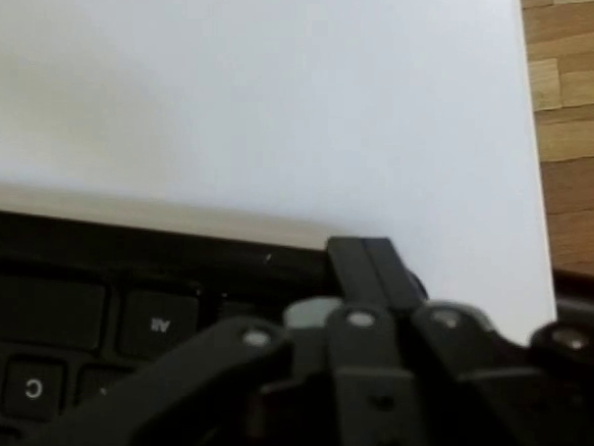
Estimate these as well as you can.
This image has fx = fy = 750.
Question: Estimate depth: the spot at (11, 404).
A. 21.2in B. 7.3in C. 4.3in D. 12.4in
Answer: B

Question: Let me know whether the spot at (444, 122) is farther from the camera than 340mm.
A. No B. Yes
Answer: A

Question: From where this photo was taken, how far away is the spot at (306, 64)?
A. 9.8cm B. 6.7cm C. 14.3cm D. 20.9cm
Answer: D

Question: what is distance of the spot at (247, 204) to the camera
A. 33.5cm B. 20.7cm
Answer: B

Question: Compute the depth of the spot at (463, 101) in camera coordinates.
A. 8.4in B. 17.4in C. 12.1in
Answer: A

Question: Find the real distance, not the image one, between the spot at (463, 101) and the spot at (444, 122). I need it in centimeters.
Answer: 0.8cm

